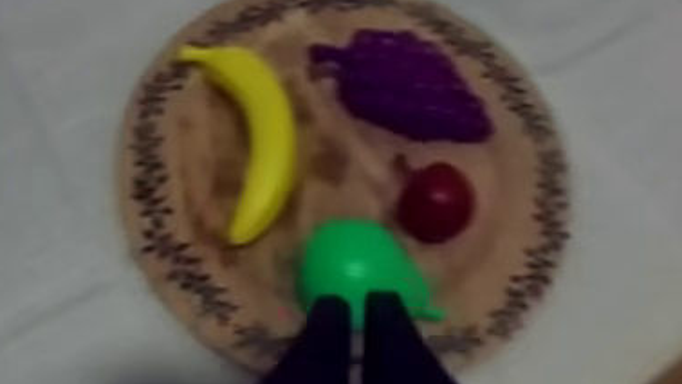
How broad is the small red fruit (cm)? No need to be exact. Return JSON.

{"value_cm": 5}

